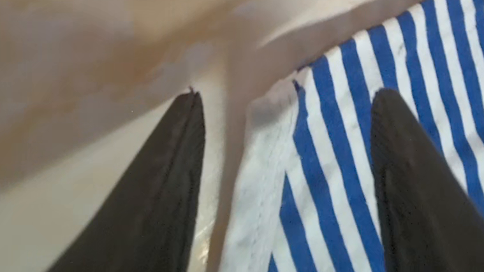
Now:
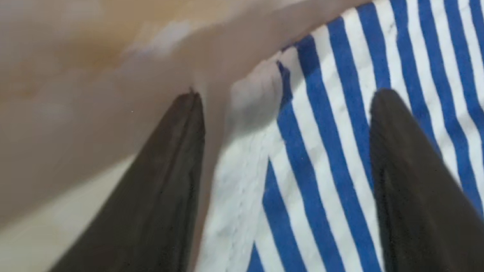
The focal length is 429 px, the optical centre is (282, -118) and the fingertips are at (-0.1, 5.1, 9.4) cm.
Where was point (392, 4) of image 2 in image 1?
[401, 26]
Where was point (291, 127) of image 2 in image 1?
[306, 143]
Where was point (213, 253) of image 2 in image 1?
[233, 262]
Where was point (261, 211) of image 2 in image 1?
[278, 223]
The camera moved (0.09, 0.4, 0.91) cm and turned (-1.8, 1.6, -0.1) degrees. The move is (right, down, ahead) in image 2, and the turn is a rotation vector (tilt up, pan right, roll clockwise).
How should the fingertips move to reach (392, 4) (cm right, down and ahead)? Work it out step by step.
Same point in image 1: (401, 26)
Lens distortion: small
Without the rotation = (401, 26) rotated by (1.8, -1.6, 0.1) degrees = (387, 10)
Shift in y = 10 − 4 = 6 px, too small to triangulate
Depth by eye ≈ 12.2 cm
Right of the camera ≈ 3.1 cm
Down from the camera ≈ 3.3 cm
From the fingertips = (right, down, depth) − fingertips = (3.1, 3.3, 12.2) − (-0.1, 5.1, 9.4) = (3.2, -1.8, 2.8) cm
Between the fingers? no
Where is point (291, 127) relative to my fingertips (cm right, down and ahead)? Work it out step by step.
Same point in image 1: (306, 143)
Lens distortion: small
Without the rotation = (306, 143) rotated by (1.8, -1.6, 0.1) degrees = (293, 125)
Shift in x = 293 − 291 = 2 px, too small to triangulate
Depth by eye ≈ 10.8 cm
Right of the camera ≈ 0.2 cm
Down from the camera ≈ 5.8 cm
From the fingertips = (right, down, depth) − fingertips = (0.2, 5.8, 10.8) − (-0.1, 5.1, 9.4) = (0.3, 0.7, 1.4) cm
Between the fingers? maybe
